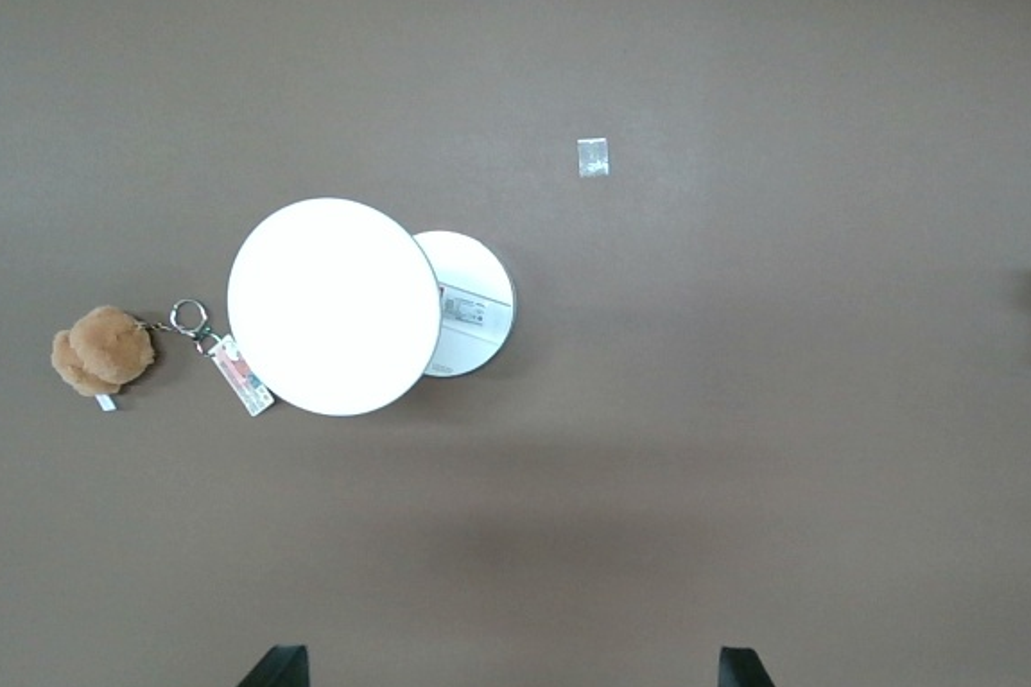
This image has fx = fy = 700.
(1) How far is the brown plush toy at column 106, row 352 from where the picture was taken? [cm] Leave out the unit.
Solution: 55.7
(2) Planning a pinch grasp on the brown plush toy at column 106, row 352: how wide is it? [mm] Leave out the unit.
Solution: 75
